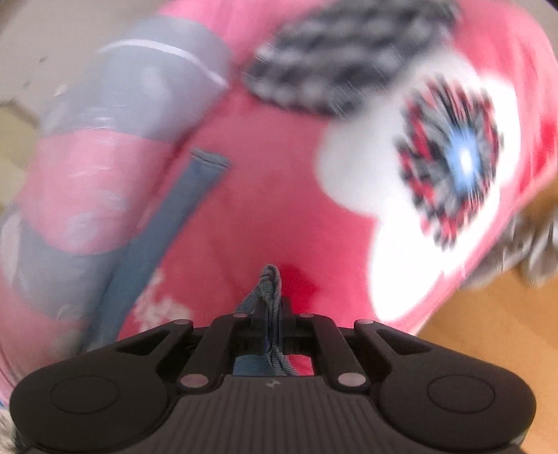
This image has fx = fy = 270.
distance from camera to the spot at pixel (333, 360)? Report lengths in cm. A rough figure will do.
6 centimetres.
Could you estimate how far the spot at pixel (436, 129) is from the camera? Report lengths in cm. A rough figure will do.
17 centimetres.
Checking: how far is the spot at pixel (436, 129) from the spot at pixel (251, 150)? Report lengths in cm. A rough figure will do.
19 centimetres.
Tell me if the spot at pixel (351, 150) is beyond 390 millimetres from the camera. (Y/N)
N.
